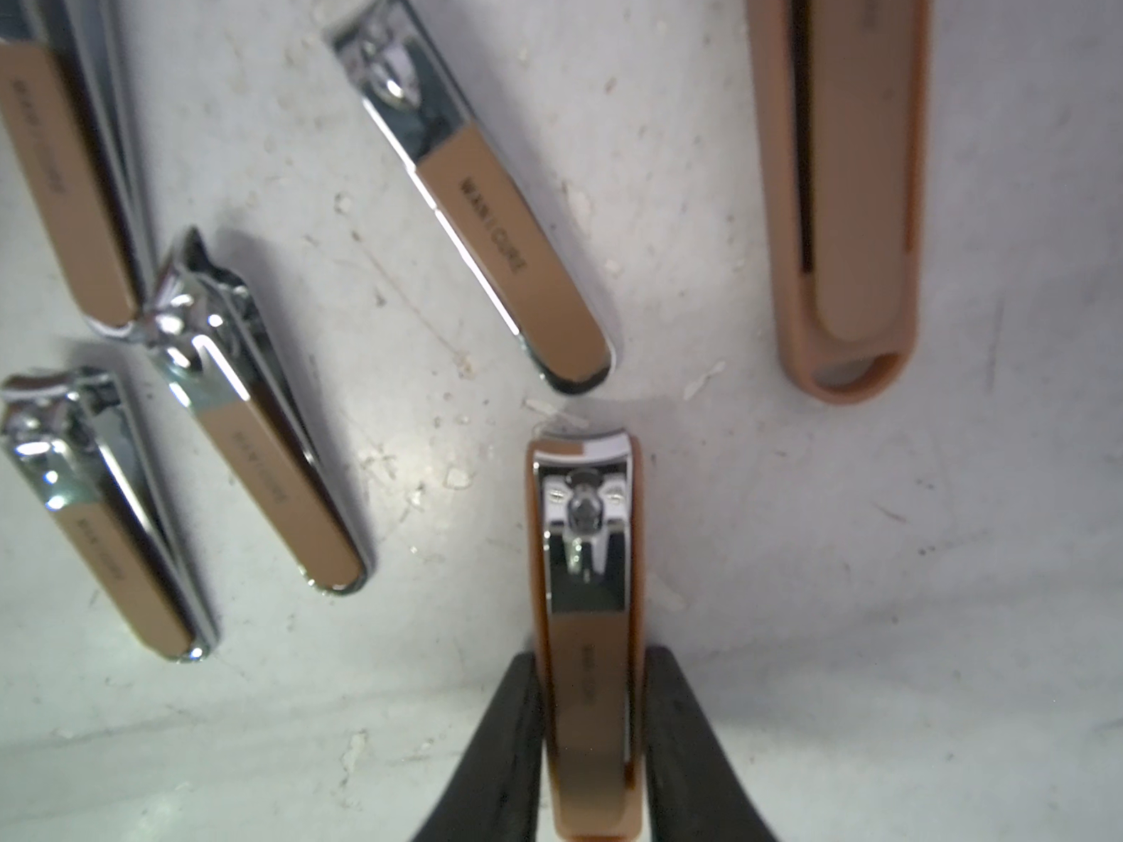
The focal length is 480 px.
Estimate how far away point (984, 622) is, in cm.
9.1
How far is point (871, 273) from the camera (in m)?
0.07
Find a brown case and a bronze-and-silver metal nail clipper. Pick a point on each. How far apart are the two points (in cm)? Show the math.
Brown case: pixel (839, 44), depth: about 5.6 cm
Bronze-and-silver metal nail clipper: pixel (398, 73), depth: about 6.2 cm
Gap across the image: about 5.4 cm
Depth gap = 6.2 - 5.6 = 0.6 cm
Distance = sqrt(gap across the image^2 + depth gap^2) = sqrt(5.4^2 + 0.6^2) = 5.4 cm
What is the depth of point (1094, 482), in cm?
8.3
